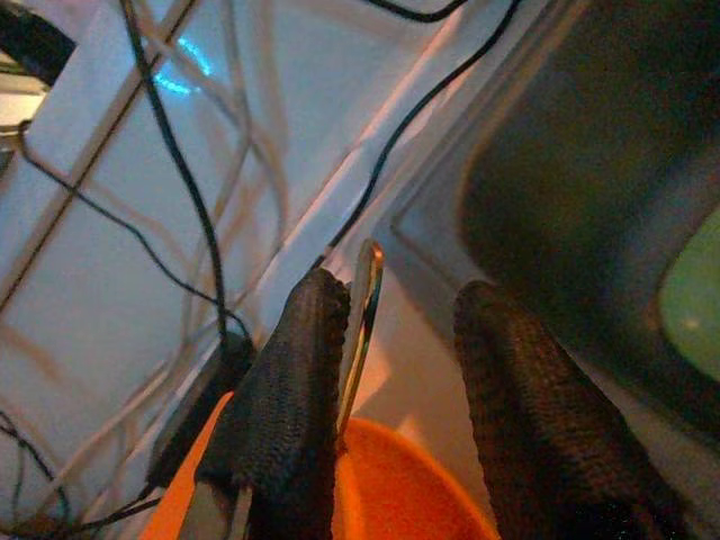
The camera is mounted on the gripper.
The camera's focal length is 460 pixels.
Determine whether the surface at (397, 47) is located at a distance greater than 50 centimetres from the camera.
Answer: Nope
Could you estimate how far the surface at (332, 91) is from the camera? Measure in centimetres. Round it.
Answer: 36 centimetres
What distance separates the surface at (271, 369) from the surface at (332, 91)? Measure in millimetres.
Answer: 337 millimetres
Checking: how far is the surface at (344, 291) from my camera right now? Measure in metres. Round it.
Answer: 0.09 metres
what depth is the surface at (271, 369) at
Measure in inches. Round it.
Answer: 3 inches
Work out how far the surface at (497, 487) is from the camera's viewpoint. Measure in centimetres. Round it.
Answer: 7 centimetres
